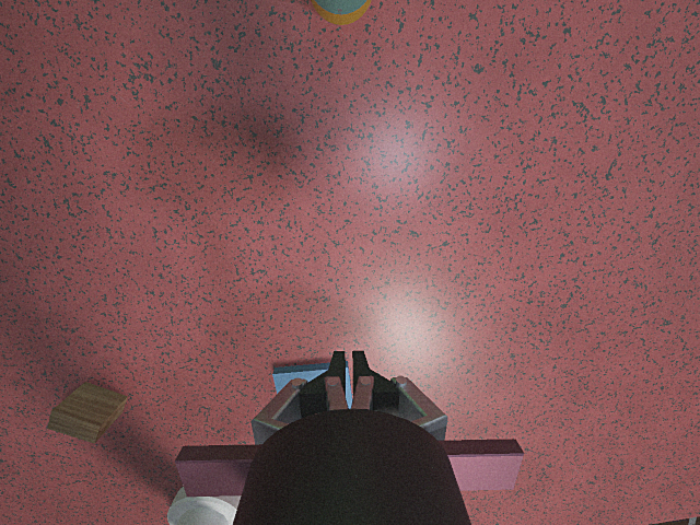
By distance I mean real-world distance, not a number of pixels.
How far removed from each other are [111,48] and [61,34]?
0.105 feet

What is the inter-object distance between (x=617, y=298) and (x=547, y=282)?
0.072 metres

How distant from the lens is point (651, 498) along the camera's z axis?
0.366 metres

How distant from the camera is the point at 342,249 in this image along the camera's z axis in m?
0.248

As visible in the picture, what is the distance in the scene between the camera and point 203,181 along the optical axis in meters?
0.227

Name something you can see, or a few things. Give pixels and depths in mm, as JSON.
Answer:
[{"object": "block", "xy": [86, 412], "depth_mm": 270}]

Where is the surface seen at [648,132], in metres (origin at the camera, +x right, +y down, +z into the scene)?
(0.230, -0.100, 0.219)

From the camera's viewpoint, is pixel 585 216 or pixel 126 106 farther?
pixel 585 216

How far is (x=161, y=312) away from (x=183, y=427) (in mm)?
145

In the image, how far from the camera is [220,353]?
283 millimetres

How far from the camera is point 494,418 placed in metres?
0.316

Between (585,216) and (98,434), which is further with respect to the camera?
(98,434)

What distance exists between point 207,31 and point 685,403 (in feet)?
1.882

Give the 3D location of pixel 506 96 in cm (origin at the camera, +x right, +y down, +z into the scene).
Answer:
(11.6, -12.2, 20.9)

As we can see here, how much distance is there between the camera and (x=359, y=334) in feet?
0.909

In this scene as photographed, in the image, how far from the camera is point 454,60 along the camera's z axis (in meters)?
0.201

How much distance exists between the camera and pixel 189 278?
0.838ft
